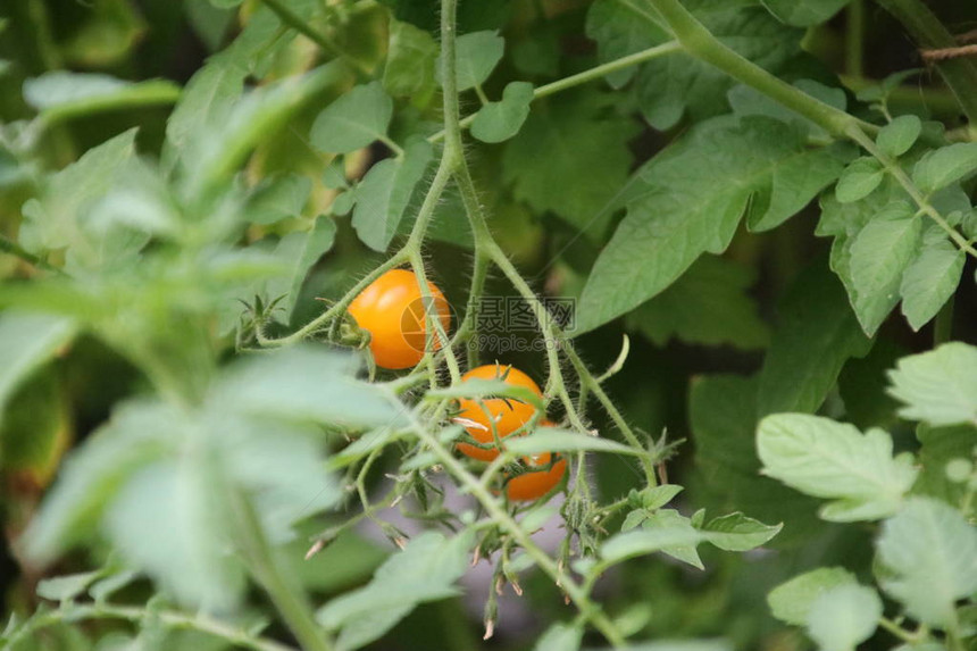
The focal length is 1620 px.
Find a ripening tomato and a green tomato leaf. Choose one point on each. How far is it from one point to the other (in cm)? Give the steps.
Ripening tomato: at (398, 318), depth ~ 41.4 cm
Green tomato leaf: at (689, 209), depth ~ 42.7 cm
Gap in the image plane ~ 8.1 cm
Depth gap = 42.7 - 41.4 = 1.3 cm
Straight-line distance = sqrt(gap in the image plane**2 + depth gap**2) = sqrt(8.1**2 + 1.3**2) = 8.2 cm
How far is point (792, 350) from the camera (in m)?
0.453
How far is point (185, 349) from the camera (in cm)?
26.2
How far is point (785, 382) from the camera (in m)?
0.449
